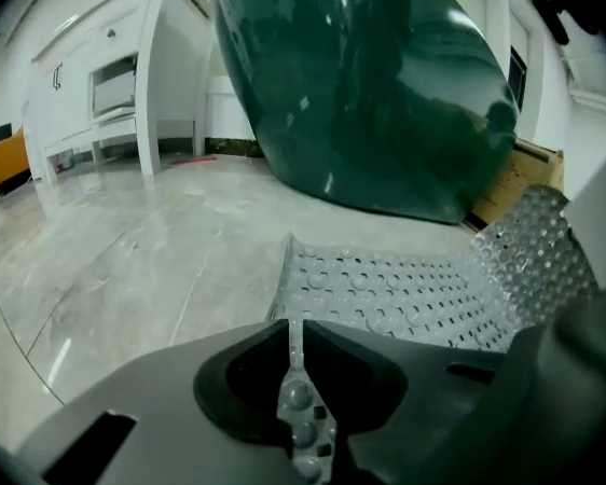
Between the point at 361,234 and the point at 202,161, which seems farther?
the point at 202,161

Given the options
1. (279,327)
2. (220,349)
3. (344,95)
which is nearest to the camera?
(220,349)

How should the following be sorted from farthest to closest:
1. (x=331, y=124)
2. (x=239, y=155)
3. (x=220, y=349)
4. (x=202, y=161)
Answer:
(x=239, y=155) > (x=202, y=161) > (x=331, y=124) > (x=220, y=349)

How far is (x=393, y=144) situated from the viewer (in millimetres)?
292

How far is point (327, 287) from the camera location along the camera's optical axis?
18.4cm

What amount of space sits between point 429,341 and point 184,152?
1.18 metres

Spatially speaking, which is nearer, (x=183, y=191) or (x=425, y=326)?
(x=425, y=326)

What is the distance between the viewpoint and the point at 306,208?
0.36m

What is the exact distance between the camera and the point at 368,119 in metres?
0.26

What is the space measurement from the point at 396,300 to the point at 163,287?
0.881 feet

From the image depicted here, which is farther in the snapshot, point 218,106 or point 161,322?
point 218,106

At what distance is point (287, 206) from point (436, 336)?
33.9 cm

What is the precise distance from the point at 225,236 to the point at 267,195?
7.65 inches

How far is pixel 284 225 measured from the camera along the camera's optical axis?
11.10 inches

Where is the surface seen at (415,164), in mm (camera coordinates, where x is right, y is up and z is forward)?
(266, 183, 321)

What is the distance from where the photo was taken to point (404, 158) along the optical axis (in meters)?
0.31

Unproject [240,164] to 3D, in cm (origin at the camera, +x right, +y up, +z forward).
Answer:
(-26.1, 33.3, 62.5)

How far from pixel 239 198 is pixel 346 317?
0.32m

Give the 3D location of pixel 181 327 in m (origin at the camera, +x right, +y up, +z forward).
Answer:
(-0.106, -0.075, 0.113)

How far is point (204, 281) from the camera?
15.7cm

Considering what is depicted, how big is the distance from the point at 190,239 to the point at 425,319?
0.33m

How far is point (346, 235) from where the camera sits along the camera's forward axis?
0.29m

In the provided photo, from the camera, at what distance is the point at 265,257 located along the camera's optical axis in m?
0.21
